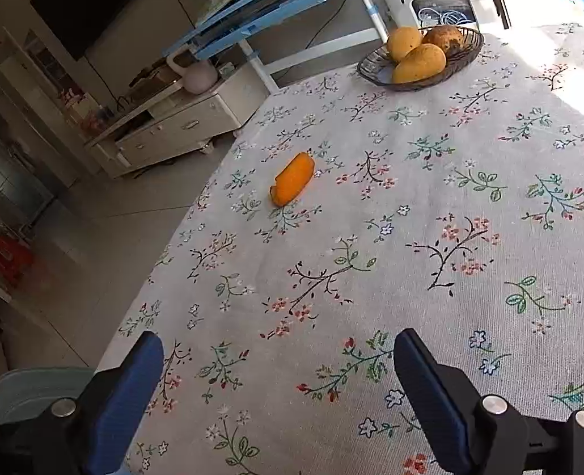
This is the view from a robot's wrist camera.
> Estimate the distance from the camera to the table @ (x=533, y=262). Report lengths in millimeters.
Its depth is about 145 millimeters.
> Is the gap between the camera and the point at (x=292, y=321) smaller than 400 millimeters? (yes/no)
yes
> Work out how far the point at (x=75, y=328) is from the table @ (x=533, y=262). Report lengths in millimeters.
1712 millimeters or so.
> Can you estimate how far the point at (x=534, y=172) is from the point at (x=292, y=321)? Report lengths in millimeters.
Approximately 178 millimeters.
